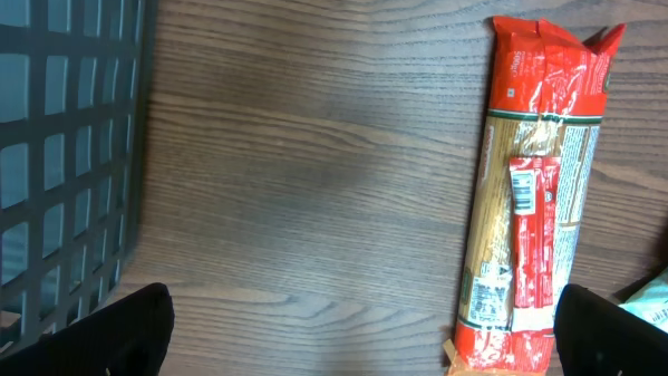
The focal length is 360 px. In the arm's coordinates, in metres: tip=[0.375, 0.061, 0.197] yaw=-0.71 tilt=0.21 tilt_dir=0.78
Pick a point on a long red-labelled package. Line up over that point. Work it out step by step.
Long red-labelled package: at (551, 70)
Spot straight below the gripper: (353, 155)
Gap right in the picture ≈ 0.135 m
Gap up in the picture ≈ 0.067 m
Picture right, in the arm's axes = (cos(yaw), sin(yaw)) = (cos(-0.71), sin(-0.71)) = (0.758, -0.652)
Picture up, in the arm's axes = (-sin(yaw), cos(yaw)) = (0.652, 0.758)
Move = gap right × picture right + gap up × picture up = 0.135 × (0.758, -0.652) + 0.067 × (0.652, 0.758) = (0.146, -0.037) m
Goal = tip + move = (0.375, 0.061) + (0.146, -0.037) = (0.521, 0.024) m
Length of the move = √(0.146² + (-0.037)²) = 0.151 m
Lined up to begin with (within 0.02 m)? 0.151 ≥ 0.02, so no
